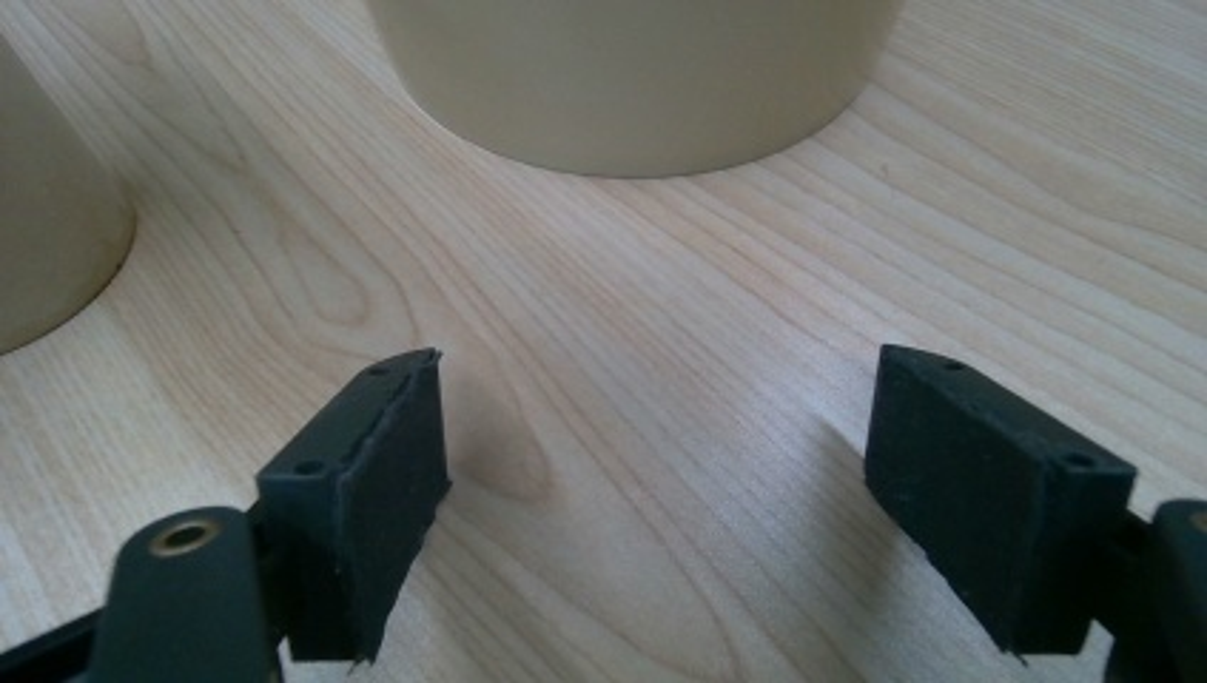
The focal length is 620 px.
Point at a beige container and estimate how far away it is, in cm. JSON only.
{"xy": [593, 86], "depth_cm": 11.8}
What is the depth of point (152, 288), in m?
0.123
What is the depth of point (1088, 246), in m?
0.127
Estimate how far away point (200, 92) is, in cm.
15.3
